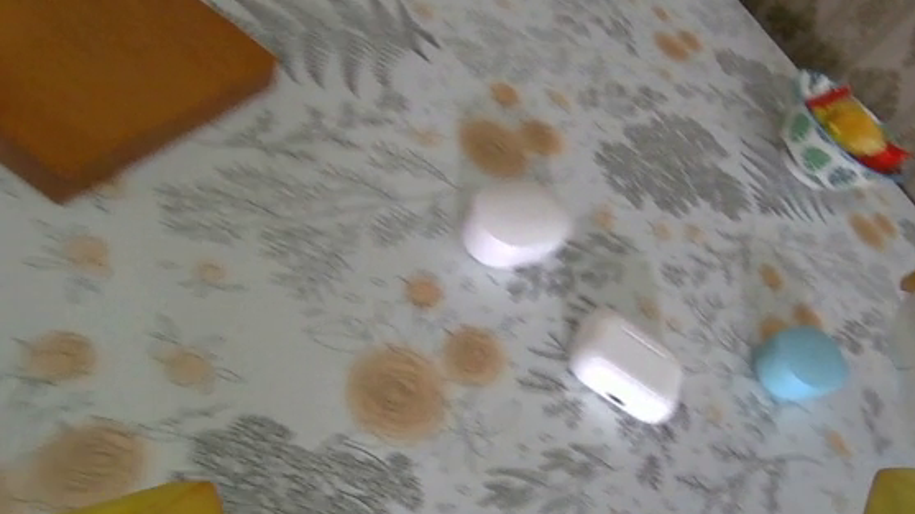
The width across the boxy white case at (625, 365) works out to 4 centimeters.
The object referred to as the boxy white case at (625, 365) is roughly 6 centimeters long.
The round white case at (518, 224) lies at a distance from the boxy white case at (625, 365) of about 9 centimeters.
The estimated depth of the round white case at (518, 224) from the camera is 32 centimeters.
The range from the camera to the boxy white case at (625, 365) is 30 centimeters.
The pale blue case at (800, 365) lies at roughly 36 centimeters from the camera.
